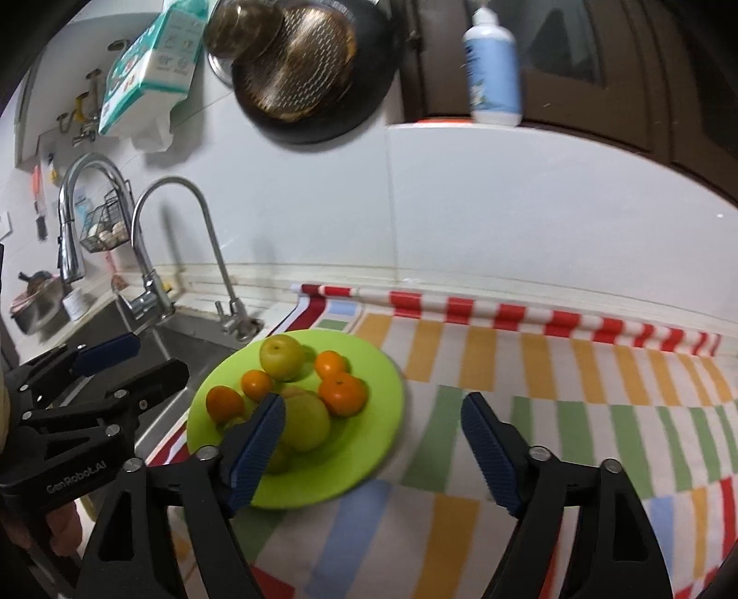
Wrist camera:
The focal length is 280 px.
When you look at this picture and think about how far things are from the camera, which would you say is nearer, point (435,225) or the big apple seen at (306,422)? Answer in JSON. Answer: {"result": "big apple seen at (306,422)"}
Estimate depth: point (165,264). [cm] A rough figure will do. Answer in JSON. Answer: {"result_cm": 57}
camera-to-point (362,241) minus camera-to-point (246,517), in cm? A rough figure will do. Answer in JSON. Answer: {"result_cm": 20}
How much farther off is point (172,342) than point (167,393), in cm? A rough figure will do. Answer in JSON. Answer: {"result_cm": 31}
